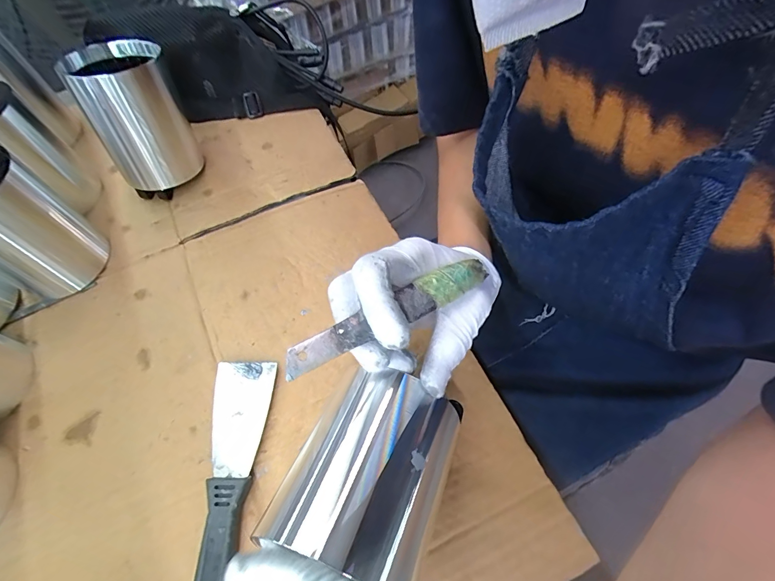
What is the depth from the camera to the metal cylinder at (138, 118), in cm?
38.6
